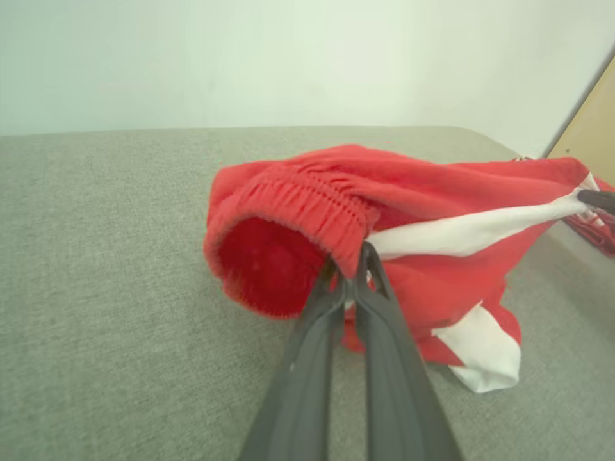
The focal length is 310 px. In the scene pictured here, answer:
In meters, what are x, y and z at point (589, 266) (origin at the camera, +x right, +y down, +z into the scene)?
(0.293, 0.036, 0.282)

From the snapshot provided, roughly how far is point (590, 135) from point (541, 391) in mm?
1294

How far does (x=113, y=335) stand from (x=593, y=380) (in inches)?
11.67

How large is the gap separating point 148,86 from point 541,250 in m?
0.52

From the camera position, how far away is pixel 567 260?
27.9 cm

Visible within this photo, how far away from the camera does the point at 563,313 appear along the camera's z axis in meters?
0.22

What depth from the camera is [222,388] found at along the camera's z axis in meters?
0.14

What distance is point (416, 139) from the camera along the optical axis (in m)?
0.46

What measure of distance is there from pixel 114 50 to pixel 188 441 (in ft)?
1.50

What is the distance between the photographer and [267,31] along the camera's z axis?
0.47 m

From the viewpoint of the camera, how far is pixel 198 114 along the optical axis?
50.0 cm

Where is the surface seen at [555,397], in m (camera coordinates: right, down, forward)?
(0.157, 0.107, 0.170)

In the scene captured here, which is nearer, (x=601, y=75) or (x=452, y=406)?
(x=452, y=406)

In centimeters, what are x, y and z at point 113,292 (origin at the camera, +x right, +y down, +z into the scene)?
(-9.7, 3.2, 16.5)

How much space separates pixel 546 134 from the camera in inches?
41.72

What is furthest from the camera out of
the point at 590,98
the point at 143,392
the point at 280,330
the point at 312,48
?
the point at 590,98

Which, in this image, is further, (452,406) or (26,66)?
(26,66)

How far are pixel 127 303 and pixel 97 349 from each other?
0.084 feet

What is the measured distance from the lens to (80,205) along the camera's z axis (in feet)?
0.69

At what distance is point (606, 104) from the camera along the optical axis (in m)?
0.94

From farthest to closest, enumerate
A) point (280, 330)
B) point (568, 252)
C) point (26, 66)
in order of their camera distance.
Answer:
1. point (26, 66)
2. point (568, 252)
3. point (280, 330)

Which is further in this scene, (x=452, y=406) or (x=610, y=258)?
(x=610, y=258)

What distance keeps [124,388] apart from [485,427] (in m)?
0.18
